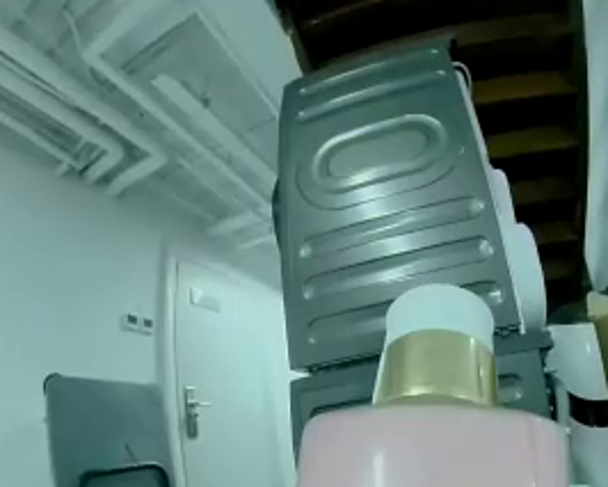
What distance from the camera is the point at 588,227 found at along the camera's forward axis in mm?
1706

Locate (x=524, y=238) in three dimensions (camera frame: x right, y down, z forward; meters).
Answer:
(0.418, -0.035, 0.601)

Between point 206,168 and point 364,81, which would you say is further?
point 206,168

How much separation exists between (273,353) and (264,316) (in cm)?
34.8

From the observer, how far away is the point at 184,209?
284.6 cm

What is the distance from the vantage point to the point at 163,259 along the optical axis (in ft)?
8.222

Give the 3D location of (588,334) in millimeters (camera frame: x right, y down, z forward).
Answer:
(967, 252, 901)

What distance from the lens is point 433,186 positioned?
2.333ft

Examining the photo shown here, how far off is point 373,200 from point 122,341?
181.6 cm

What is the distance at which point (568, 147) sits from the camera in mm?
1504

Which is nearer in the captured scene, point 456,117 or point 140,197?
point 456,117

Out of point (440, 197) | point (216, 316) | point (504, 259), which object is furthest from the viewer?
point (216, 316)

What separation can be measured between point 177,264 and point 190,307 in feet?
1.035

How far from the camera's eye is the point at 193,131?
2.045 m

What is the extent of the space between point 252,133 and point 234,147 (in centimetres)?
31.7

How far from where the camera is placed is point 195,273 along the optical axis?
8.947 ft

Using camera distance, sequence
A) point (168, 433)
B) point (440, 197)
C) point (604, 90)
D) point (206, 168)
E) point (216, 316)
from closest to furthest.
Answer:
1. point (440, 197)
2. point (604, 90)
3. point (168, 433)
4. point (206, 168)
5. point (216, 316)

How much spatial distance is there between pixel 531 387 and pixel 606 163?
1.708m

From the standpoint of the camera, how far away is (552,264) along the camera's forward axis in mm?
1921

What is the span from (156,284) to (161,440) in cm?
101.3

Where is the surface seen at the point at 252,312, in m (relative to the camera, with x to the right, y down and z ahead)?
(-0.466, 0.583, 3.156)

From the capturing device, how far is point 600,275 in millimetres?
1636

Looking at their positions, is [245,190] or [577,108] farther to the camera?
[245,190]
